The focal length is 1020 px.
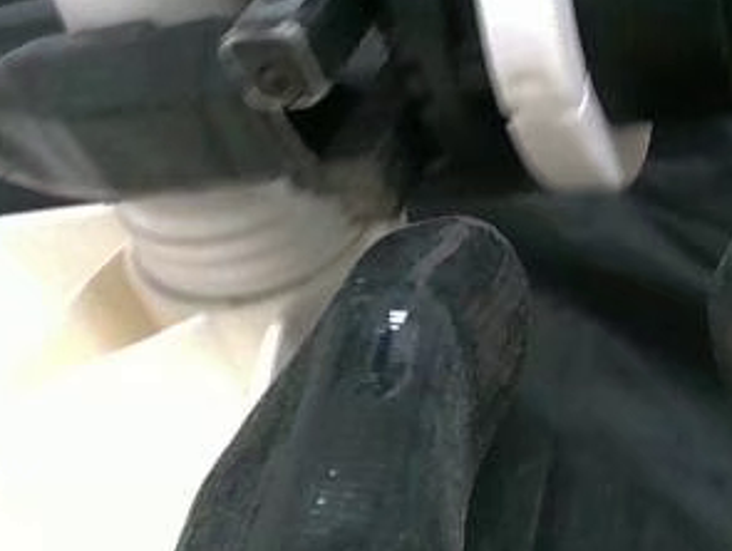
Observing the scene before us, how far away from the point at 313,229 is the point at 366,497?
0.123 meters

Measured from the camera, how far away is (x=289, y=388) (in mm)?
73

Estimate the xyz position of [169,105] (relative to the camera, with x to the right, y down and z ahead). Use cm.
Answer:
(-2.6, -2.3, 14.3)

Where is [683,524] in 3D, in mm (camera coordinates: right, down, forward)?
(57, 45, 178)

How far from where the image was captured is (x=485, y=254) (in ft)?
0.308

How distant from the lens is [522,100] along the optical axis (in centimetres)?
12.1

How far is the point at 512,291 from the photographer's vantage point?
0.099 m

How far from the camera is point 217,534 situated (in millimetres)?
65

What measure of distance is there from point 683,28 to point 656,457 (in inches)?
3.87

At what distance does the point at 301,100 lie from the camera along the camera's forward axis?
0.406 ft

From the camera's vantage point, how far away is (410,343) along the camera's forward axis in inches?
2.84

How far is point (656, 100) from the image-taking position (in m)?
0.123

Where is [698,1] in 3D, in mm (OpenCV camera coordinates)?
(39, -32, 112)

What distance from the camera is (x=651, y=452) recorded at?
18.8 centimetres

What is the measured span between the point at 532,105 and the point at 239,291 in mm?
84
